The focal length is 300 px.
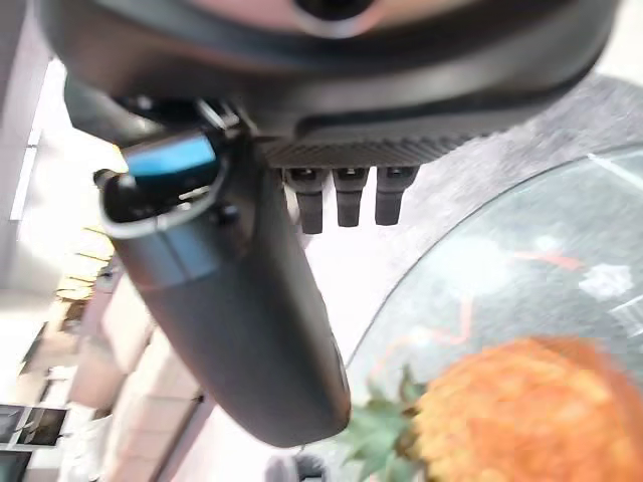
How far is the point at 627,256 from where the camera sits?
0.174m

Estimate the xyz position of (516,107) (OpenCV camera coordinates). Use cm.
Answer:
(3.0, -2.2, 4.5)

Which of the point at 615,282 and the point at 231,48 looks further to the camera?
the point at 615,282

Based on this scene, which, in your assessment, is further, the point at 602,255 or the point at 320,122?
the point at 602,255

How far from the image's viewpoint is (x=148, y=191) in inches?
1.95

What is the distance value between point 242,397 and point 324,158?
5.2 centimetres

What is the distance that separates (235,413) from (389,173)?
0.103 metres

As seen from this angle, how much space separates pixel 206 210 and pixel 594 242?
24.4 cm

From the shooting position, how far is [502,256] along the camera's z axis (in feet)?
0.790

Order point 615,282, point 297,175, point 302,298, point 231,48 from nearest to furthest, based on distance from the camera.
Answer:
point 231,48 → point 302,298 → point 297,175 → point 615,282

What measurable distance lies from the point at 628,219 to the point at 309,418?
0.745ft

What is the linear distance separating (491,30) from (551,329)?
0.223m

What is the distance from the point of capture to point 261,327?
54mm

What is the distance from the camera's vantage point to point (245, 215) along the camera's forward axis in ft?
0.157

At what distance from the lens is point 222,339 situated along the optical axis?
52 millimetres

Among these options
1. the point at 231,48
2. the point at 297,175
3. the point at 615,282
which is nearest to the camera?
the point at 231,48

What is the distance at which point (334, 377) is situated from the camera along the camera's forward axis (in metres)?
0.073

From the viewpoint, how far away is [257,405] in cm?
6.2

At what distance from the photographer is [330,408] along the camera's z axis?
74 mm

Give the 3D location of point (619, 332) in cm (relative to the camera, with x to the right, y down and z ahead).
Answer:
(17.1, 4.7, 16.6)

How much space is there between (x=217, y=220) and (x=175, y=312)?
0.67 inches

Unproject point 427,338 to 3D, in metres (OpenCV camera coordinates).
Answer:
(0.103, 0.084, 0.280)

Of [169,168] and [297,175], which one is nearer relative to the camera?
[169,168]
